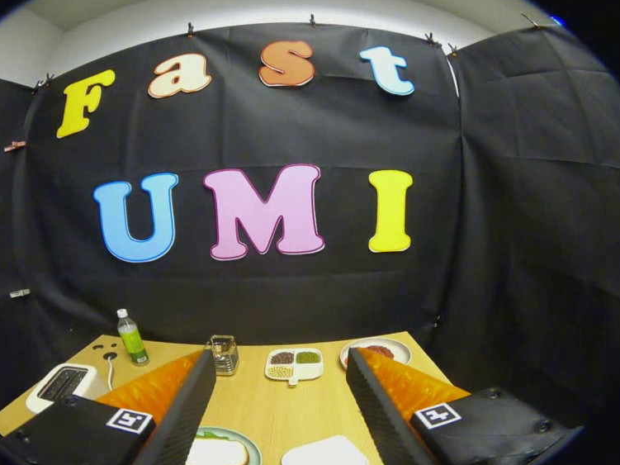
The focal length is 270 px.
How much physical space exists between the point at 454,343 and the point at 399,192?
741mm

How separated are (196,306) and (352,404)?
2.048ft

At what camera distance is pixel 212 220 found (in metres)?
0.828

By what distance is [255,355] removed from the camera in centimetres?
76.1

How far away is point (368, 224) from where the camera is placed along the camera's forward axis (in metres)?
0.906

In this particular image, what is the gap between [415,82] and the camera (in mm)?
902

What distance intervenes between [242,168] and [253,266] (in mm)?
365

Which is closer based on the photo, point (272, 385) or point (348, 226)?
point (272, 385)

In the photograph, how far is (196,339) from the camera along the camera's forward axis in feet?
2.791

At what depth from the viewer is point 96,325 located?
2.597ft

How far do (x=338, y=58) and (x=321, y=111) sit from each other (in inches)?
12.39

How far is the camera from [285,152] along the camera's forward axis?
846 mm

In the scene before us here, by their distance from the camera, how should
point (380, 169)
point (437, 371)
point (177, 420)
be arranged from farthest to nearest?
point (380, 169) > point (437, 371) > point (177, 420)

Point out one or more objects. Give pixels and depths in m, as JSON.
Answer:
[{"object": "black cloth wall", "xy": [276, 284], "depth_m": 0.874}, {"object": "light wooden worktop", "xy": [285, 424], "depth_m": 0.441}]

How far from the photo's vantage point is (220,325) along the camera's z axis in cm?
85.8

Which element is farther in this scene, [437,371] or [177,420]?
[437,371]

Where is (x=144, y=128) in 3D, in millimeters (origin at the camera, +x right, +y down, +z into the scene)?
(-572, -439, 767)

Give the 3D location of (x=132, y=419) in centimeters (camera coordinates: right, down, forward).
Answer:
(-5.6, 6.9, 5.2)
